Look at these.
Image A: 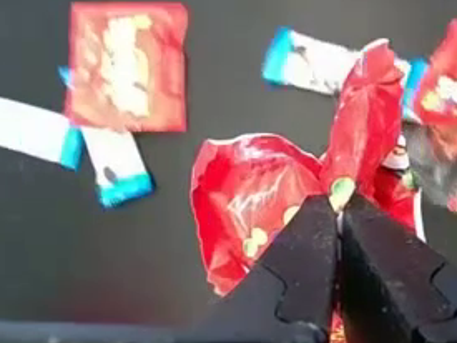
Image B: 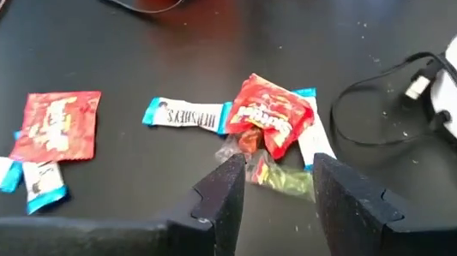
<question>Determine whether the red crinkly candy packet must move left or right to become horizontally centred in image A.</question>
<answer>Right</answer>
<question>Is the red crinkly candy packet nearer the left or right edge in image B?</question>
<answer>Left</answer>
